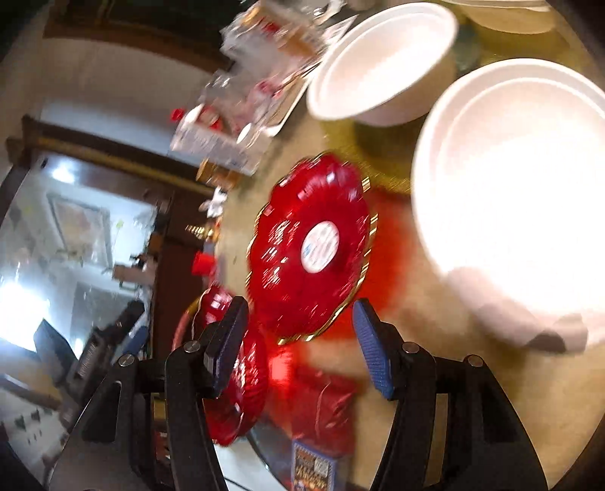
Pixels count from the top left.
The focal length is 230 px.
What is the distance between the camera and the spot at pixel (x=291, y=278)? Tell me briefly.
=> It's 8.7 inches away.
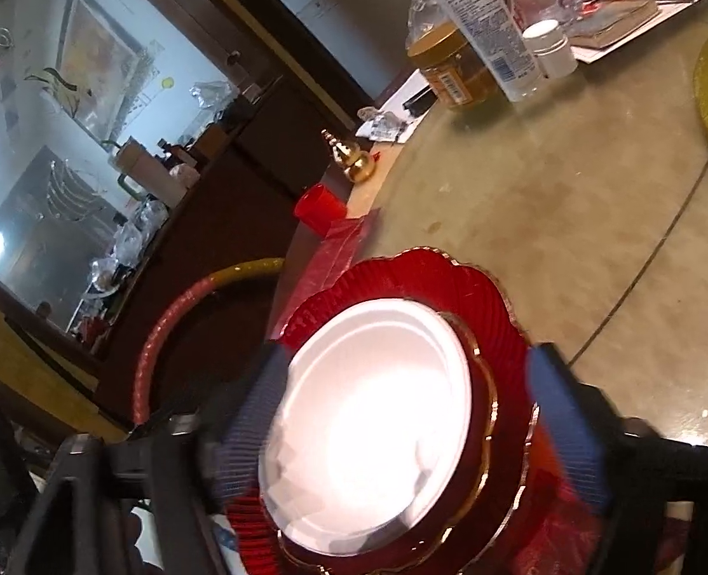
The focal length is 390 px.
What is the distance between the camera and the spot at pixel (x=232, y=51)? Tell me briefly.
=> It's 50.9 inches away.
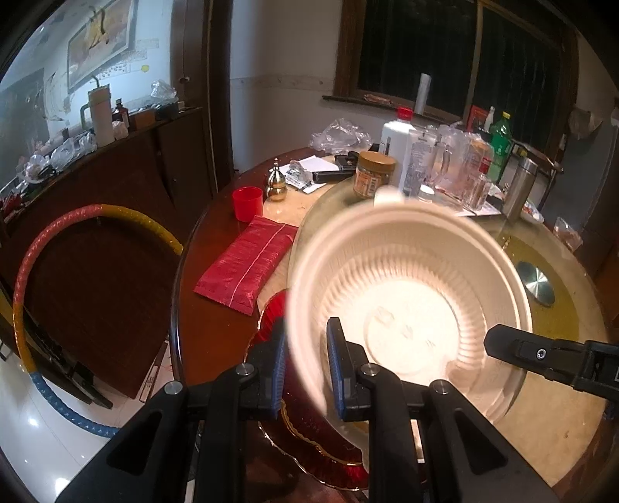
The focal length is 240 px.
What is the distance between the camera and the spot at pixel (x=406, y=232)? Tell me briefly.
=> It's 5.9 inches away.
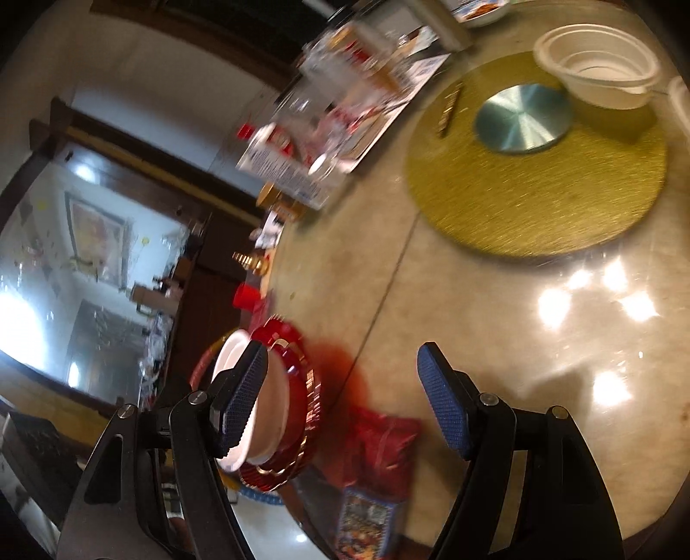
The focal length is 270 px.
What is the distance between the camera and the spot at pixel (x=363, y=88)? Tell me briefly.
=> It's 15.2 inches away.
